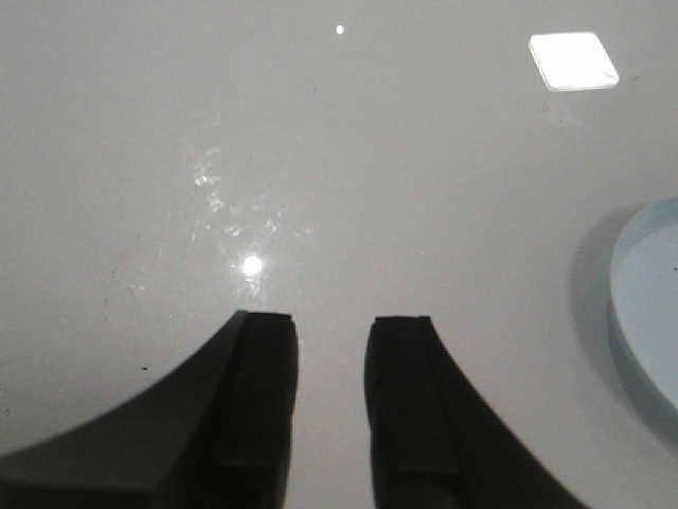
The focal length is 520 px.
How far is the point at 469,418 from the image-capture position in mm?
82

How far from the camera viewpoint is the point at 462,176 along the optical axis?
391mm

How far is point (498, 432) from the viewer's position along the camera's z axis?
7.9 centimetres

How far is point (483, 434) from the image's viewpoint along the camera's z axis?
0.256ft

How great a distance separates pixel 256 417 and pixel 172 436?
1.5 centimetres

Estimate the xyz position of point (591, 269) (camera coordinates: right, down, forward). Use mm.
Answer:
(168, 26, 349)

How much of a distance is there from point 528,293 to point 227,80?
0.961 feet

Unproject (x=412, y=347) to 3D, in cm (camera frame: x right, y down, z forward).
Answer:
(1.4, 2.3, 10.2)

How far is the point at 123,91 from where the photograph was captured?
0.429m

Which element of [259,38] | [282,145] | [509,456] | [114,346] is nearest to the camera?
[509,456]

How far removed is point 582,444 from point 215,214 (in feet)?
0.874

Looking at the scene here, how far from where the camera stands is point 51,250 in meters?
0.345

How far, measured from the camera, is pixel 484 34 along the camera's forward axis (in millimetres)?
484

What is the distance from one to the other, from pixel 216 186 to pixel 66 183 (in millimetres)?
107

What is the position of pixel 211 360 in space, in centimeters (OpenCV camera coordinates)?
(-2.3, 2.3, 9.3)

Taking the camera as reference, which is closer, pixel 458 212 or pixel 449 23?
pixel 458 212

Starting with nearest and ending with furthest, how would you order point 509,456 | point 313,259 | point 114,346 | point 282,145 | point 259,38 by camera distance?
1. point 509,456
2. point 114,346
3. point 313,259
4. point 282,145
5. point 259,38

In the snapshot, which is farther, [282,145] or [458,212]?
[282,145]

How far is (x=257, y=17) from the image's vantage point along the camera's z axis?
488 mm

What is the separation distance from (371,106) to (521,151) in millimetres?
125

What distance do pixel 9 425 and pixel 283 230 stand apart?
192 millimetres

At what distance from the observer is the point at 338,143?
0.405 meters

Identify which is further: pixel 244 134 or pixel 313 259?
pixel 244 134
